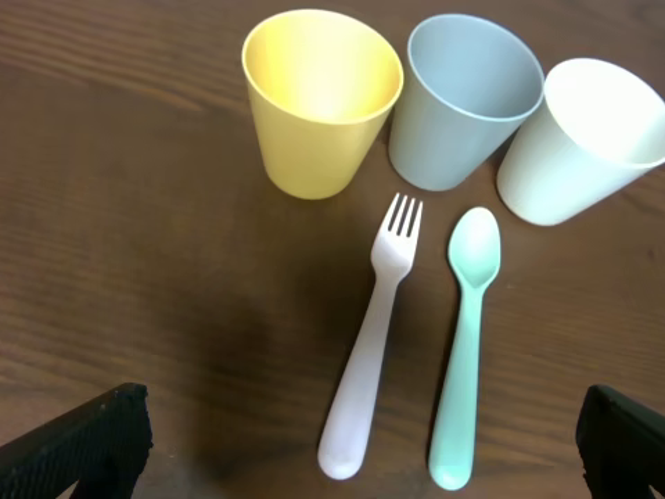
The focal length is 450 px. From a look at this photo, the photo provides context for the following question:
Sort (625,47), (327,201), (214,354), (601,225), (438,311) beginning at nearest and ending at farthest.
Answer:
1. (214,354)
2. (438,311)
3. (327,201)
4. (601,225)
5. (625,47)

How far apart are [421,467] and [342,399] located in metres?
0.052

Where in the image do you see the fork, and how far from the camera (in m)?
(376, 340), 0.238 m

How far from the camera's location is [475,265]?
0.264m

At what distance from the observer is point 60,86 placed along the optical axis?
0.955 feet

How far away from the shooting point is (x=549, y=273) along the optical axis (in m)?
0.279

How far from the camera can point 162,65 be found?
0.310 metres

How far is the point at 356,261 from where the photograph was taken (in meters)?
0.265

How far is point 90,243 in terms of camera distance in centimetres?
24.8

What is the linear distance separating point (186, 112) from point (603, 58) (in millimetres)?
357

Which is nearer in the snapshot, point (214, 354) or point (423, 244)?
point (214, 354)

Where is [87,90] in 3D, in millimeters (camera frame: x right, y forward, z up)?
(-155, 292, 101)

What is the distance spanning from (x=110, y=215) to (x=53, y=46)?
5.44 inches

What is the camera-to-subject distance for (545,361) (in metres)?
0.253

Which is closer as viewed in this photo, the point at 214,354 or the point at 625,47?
the point at 214,354

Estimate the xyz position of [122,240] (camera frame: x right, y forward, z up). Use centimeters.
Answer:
(-11.4, 25.2, 0.5)

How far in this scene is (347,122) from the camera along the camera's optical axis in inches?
7.94

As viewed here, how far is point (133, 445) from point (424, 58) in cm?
23.8
